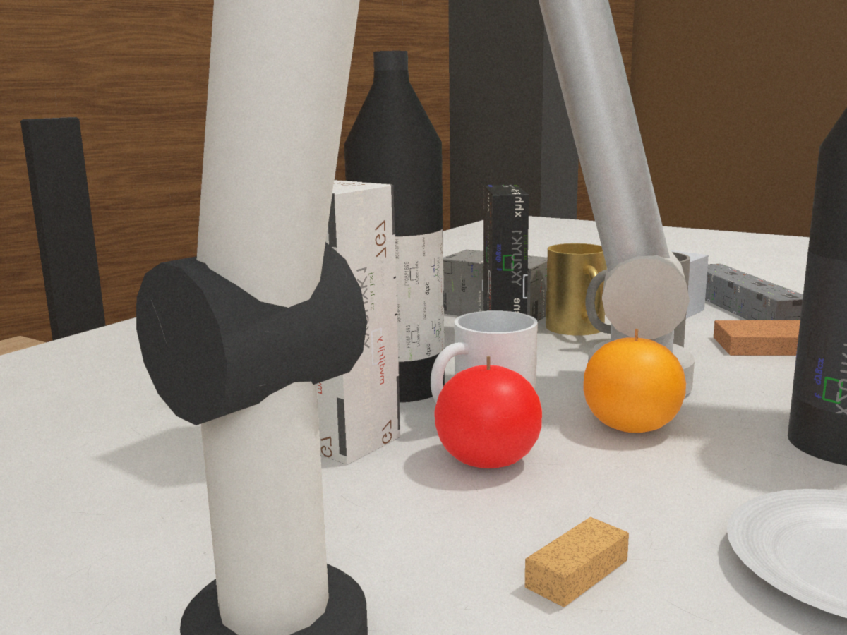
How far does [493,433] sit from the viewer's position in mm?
583

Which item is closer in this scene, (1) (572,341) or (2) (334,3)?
(2) (334,3)

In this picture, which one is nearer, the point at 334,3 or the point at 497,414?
the point at 334,3

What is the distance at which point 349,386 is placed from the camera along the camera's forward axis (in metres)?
0.619

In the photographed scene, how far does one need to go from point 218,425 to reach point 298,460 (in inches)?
1.51

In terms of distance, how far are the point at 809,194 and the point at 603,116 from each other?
360.1 centimetres

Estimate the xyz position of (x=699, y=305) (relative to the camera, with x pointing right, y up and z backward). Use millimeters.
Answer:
(349, 16, -1031)

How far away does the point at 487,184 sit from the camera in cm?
231.7

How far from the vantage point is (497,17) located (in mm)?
2181

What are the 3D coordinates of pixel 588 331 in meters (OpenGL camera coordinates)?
(0.191, -0.017, -0.948)

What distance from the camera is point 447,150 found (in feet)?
13.173

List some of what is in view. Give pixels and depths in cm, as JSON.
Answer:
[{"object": "box", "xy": [751, 295], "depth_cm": 98.5}]

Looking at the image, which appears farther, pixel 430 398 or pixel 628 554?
pixel 430 398

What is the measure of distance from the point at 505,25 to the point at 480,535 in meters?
1.895

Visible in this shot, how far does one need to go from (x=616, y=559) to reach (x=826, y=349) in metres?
0.252

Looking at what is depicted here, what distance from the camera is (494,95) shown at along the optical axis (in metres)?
2.240

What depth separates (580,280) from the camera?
93.0cm

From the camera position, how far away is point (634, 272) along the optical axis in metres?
0.717
